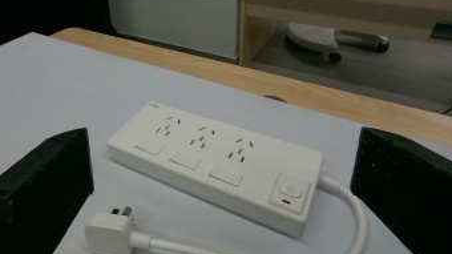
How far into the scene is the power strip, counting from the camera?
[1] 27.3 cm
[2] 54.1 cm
1
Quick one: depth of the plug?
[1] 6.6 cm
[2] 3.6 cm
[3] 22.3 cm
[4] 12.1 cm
3
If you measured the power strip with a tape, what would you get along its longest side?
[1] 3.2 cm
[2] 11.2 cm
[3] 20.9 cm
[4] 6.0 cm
3
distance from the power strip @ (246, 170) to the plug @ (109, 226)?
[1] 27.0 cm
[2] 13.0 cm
2
